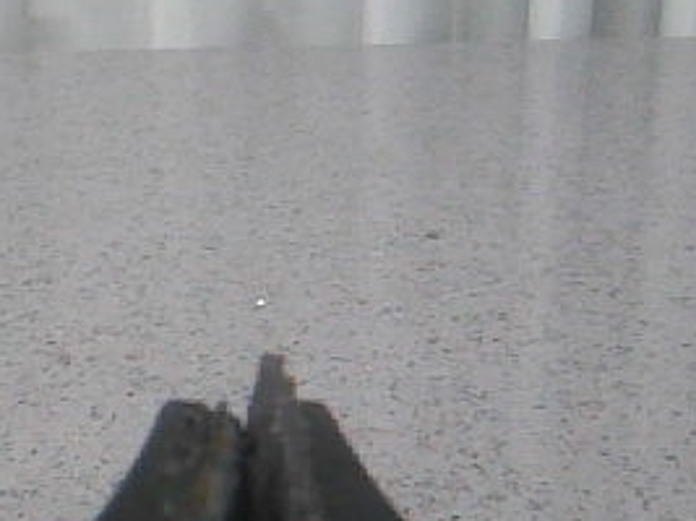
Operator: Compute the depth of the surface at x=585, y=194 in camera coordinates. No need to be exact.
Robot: 52 cm
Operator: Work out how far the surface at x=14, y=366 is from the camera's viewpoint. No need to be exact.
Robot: 37 cm
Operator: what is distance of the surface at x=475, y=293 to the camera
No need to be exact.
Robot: 43 cm
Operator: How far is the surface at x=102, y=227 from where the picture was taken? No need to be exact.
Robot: 48 cm
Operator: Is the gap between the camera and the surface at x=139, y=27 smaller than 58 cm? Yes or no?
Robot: no
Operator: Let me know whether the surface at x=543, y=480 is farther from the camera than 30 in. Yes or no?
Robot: no
